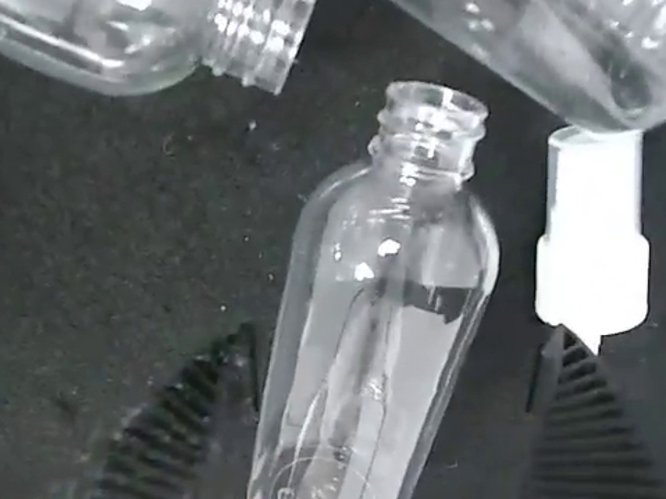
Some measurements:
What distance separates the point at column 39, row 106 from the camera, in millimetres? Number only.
138
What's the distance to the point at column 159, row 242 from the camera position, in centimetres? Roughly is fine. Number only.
15
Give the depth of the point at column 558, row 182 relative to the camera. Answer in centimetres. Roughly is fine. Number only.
13
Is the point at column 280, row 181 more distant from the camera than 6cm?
yes
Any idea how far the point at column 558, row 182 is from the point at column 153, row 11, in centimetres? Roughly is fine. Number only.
9
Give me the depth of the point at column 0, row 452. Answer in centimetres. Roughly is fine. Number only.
18
